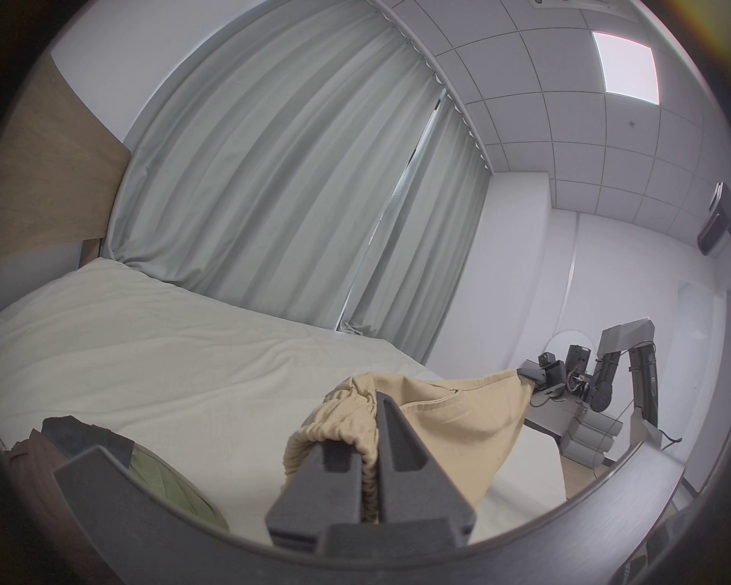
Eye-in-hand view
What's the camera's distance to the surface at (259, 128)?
2.4ft

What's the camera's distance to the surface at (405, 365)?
4.0ft

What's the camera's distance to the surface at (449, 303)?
7.2ft

